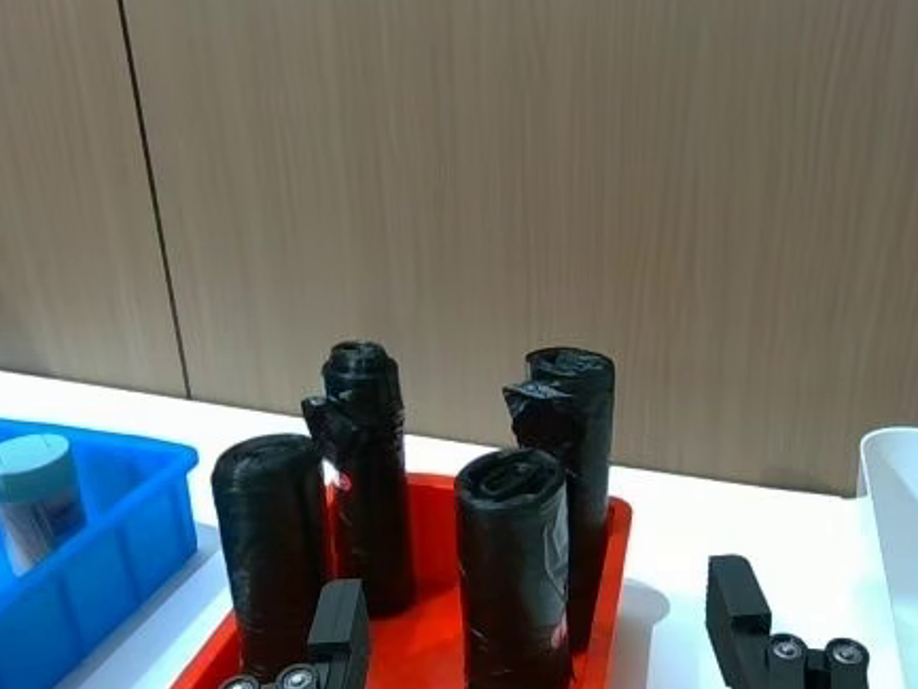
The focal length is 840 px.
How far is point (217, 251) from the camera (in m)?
0.696
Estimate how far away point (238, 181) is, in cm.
66.6
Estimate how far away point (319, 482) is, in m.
0.352
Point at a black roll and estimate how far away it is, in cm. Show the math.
Pixel: (509, 492)
Edge pixels: (462, 610), (564, 606)
Apparent size = √((564 − 462)² + (610 − 606)²) = 102 px
True size ≈ 4.1 cm
Distance from the camera = focal length × true size ÷ apparent size = 840 × 4.1 ÷ 102 = 33.8 cm
